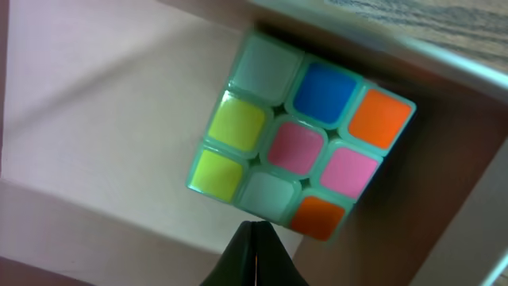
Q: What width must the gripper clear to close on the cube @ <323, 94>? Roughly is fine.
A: I'd put it at 2 cm.
